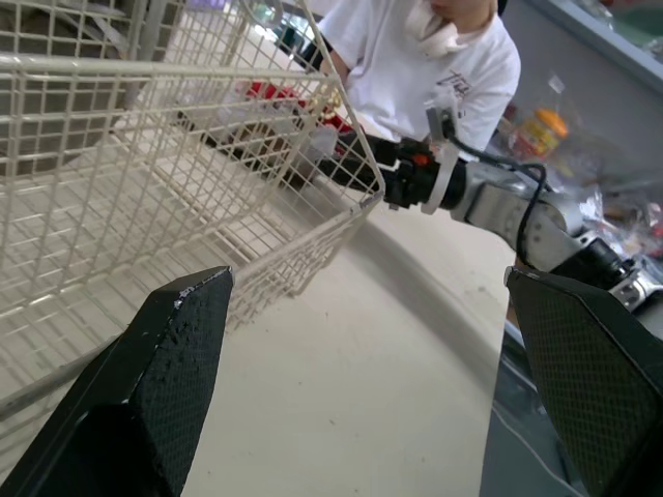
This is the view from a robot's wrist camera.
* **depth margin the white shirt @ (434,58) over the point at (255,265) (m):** 0.769
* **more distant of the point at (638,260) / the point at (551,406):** point at (638,260)
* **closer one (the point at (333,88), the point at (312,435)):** point at (312,435)
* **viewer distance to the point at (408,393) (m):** 0.278
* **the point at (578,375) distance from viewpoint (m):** 0.072
